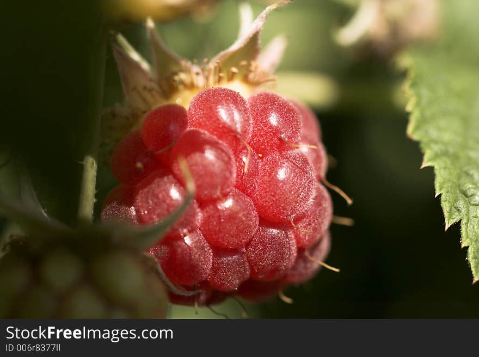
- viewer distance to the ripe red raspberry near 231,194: 7 centimeters
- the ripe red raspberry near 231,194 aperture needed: 2 centimeters
